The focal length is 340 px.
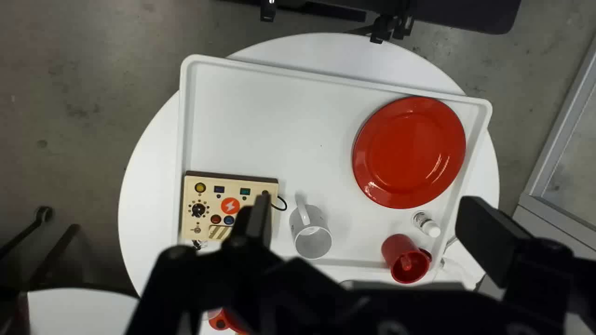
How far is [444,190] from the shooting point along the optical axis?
2.684 feet

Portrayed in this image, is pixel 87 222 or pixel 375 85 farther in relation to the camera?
pixel 87 222

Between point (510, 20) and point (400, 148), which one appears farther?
point (400, 148)

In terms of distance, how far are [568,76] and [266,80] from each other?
68.62 inches

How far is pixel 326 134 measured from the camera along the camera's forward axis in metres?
0.741

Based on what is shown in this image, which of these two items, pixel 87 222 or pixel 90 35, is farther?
pixel 87 222

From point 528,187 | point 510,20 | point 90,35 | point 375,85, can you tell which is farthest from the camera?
point 528,187

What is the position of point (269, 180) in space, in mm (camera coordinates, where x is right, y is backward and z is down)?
(-64, -749, 27)

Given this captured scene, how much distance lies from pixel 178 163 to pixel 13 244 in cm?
135.0

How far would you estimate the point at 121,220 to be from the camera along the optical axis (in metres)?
0.761

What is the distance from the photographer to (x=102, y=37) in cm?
135.4

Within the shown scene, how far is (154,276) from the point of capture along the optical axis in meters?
0.097

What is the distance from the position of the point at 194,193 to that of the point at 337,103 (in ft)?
1.174

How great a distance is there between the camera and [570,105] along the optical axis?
168.9cm

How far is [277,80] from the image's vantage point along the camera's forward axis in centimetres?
68.9

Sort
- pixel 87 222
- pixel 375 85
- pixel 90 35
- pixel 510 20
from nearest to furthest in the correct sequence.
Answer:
pixel 510 20, pixel 375 85, pixel 90 35, pixel 87 222

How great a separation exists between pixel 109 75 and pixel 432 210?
1.335 m

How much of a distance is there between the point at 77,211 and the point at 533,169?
7.634 feet

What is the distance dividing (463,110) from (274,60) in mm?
428

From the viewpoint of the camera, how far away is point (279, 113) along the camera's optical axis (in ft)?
2.339

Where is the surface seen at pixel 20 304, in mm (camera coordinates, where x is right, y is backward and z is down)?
(-958, -1178, 472)

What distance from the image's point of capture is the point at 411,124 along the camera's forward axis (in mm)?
745

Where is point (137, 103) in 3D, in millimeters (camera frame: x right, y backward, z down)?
(-686, -1459, -276)
